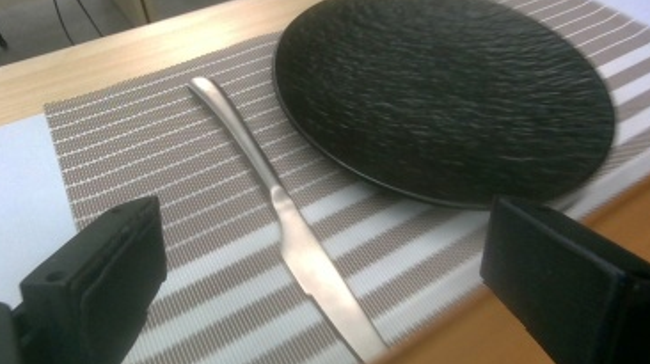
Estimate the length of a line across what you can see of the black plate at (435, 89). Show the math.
Real span ≈ 20.1 cm
Opposite edges: (278, 49), (609, 144)
Span in the image = √((609 - 278)² + (144 - 49)²) = 344 px
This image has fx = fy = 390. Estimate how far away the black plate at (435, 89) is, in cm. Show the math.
Depth = focal length × real span / span in the image = 390 × 20.1 / 344 = 22.8 cm
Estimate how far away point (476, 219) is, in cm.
20.6
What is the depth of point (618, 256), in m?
0.066
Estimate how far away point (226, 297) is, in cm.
17.8
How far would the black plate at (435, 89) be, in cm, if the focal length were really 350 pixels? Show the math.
Depth = focal length × real span / span in the image = 350 × 20.1 / 344 = 20.5 cm
